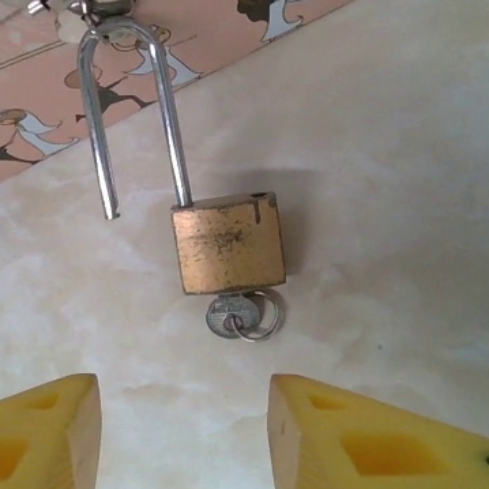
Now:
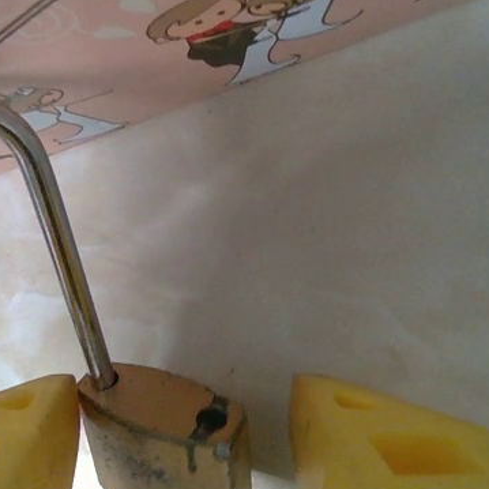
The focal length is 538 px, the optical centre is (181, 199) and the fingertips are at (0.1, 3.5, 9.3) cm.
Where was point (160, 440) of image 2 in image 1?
[238, 205]
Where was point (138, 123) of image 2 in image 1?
[207, 75]
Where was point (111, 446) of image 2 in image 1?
[202, 236]
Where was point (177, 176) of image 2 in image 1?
[233, 104]
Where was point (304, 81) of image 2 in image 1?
[305, 40]
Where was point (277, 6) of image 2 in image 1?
out of view
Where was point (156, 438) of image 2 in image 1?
[236, 205]
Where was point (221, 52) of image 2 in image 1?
[255, 8]
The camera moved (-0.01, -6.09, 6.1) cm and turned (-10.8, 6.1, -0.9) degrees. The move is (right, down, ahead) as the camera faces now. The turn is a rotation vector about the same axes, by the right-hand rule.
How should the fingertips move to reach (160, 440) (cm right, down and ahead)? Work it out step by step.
Same point in image 1: (238, 205)
Lens distortion: small
Corrected for the turn = (238, 205) rotated by (10.8, -6.1, 0.9) degrees = (181, 103)
Disparity in y = 103 − 440 = -337 px
Pixels from centre = 103 − 199 = -96 px
Depth = (focal length × move down − pixels from centre × move ahead) / disparity = (538 × (-6.09) − (-96) × 6.1) / (-337) = (-3276.42 − (-585.6)) / (-337) = -2690.82 / (-337) = 8.0 cm
Right of the camera = (x − centre x) × depth / focal length = (160 − 181) × 8.0 / 538 = -0.3 cm
Down from the camera = (y − centre y) × depth / focal length = (440 − 199) × 8.0 / 538 = 3.6 cm
From the fingertips = (right, down, depth) − fingertips = (-0.3, 3.6, 8.0) − (0.1, 3.5, 9.3) = (-0.4, 0.1, -1.3) cm
If I closed now, would that point be between the fingertips? yes
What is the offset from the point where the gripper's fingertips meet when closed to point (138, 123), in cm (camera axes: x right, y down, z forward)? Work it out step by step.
Same point in image 1: (207, 75)
Lens distortion: small
Corrected for the turn = (207, 75) rotated by (10.8, -6.1, 0.9) degrees = (152, -38)
Disparity in y = -38 − 123 = -161 px
Pixels from centre = -38 − 199 = -237 px
Depth = (focal length × move down − pixels from centre × move ahead) / disparity = (538 × (-6.09) − (-237) × 6.1) / (-161) = (-3276.42 − (-1445.7)) / (-161) = -1830.72 / (-161) = 11.4 cm
Right of the camera = (x − centre x) × depth / focal length = (138 − 181) × 11.4 / 538 = -0.9 cm
Down from the camera = (y − centre y) × depth / focal length = (123 − 199) × 11.4 / 538 = -1.6 cm
From the fingertips = (right, down, depth) − fingertips = (-0.9, -1.6, 11.4) − (0.1, 3.5, 9.3) = (-1.0, -5.1, 2.1) cm
If I closed now, would that point be between the fingertips? no
